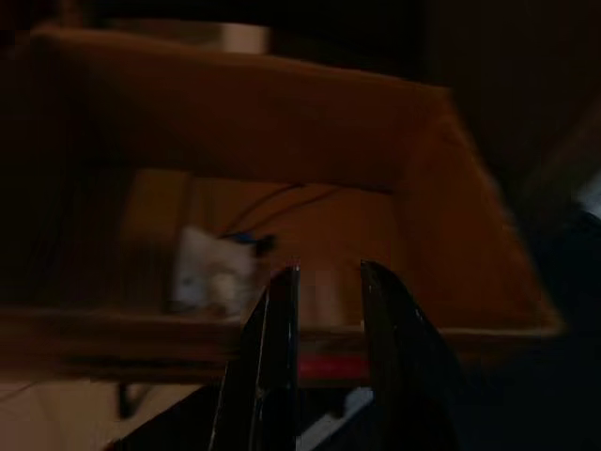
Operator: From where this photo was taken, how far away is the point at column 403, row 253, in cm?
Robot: 50.2
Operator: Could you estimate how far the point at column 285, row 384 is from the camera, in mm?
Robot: 67
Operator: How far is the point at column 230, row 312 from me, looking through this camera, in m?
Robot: 0.414
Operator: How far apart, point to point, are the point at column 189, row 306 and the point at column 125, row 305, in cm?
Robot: 6.5
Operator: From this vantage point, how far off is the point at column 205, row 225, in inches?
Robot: 19.2
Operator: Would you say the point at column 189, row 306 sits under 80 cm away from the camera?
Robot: yes
